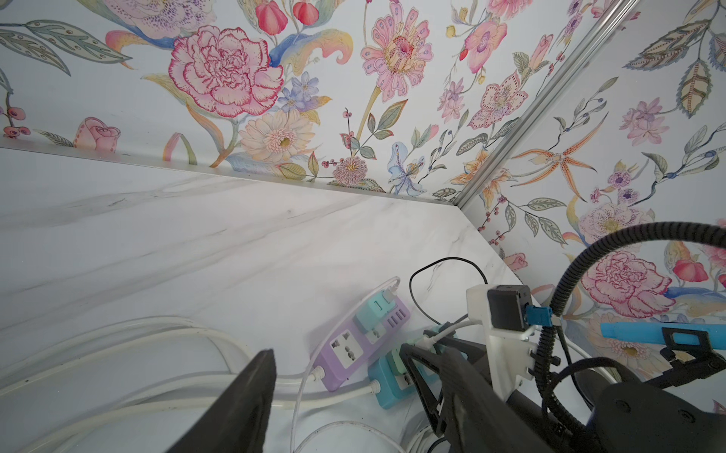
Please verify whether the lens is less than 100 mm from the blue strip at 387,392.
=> no
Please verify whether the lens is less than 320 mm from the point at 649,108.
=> no
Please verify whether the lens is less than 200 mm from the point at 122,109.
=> no
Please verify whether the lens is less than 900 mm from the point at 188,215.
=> yes
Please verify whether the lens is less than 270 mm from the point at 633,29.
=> no
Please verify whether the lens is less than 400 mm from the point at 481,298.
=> yes
